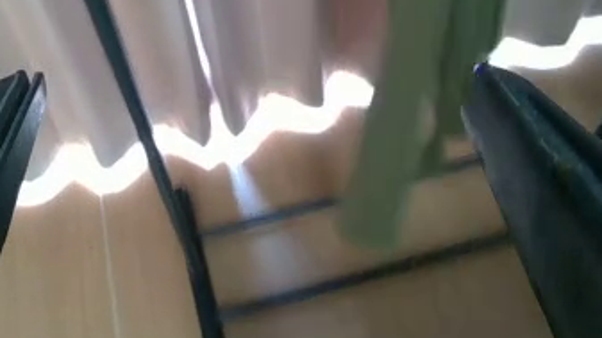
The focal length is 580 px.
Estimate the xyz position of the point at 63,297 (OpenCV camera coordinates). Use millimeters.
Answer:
(-455, 248, 1083)

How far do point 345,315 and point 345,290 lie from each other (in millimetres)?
45

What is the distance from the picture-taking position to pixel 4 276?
1102mm

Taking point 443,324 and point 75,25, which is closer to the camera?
point 75,25

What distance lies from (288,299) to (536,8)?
0.72m

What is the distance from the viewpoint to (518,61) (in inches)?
51.20

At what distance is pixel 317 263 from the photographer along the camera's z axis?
1.12 m

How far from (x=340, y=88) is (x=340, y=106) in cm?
5.7

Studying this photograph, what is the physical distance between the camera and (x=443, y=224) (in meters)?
1.17

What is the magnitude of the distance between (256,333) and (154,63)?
0.51m

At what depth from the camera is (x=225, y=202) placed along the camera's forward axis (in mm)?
1179

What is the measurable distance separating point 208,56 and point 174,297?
1.490 feet

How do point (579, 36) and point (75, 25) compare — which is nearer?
point (75, 25)

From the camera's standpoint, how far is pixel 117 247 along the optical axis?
112.7 centimetres

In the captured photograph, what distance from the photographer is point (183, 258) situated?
1115 mm

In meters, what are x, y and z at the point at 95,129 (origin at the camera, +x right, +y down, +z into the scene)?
(-0.381, -0.072, 1.036)

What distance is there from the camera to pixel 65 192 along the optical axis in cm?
118.1

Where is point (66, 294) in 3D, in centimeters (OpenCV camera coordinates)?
(-44.9, 24.1, 108.5)

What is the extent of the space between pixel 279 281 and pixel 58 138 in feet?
1.61

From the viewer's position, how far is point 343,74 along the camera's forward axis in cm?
112.8

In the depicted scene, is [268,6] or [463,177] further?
[463,177]
